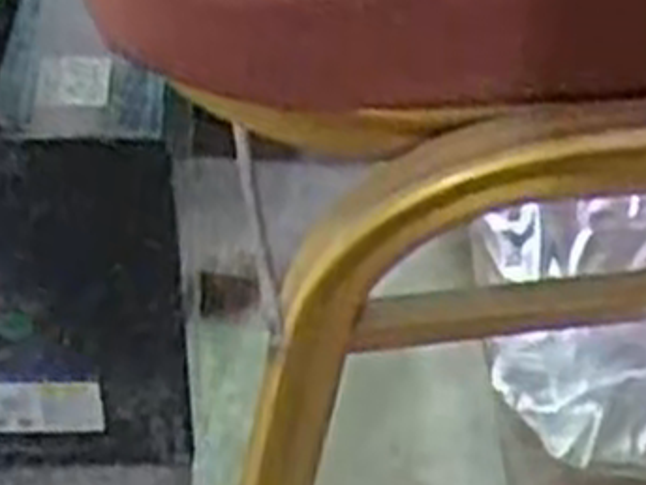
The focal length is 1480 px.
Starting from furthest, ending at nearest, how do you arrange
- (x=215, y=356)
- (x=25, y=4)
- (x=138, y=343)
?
(x=215, y=356), (x=138, y=343), (x=25, y=4)

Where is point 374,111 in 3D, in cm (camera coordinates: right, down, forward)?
(1.8, -4.5, 50.9)

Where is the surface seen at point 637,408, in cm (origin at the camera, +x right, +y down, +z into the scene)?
(20.0, 10.5, 93.0)

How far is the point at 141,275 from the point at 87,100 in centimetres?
10.6

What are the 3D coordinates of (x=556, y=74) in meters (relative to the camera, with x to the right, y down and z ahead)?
(0.080, -0.057, 0.503)

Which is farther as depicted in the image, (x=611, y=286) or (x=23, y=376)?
(x=23, y=376)

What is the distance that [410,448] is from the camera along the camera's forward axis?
90.2 centimetres

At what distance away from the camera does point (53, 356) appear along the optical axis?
80.4cm

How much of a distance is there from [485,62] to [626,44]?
0.161 ft

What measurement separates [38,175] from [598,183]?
0.949ft

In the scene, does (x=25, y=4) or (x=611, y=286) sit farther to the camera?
(x=25, y=4)

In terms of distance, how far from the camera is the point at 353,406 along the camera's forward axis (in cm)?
90.6

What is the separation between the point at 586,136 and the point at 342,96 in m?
0.085

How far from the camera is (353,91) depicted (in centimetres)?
50.1

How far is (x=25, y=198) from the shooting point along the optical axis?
708mm

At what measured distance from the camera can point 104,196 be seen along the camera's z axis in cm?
70.7

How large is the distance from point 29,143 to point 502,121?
0.838 ft

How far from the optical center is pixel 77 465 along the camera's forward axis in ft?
2.844

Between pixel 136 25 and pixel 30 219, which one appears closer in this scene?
pixel 136 25

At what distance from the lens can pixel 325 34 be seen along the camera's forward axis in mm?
480

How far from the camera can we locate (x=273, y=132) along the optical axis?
0.520 m

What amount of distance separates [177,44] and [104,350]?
34.9cm

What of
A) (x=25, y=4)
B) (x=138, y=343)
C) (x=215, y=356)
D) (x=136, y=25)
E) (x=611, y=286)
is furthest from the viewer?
(x=215, y=356)
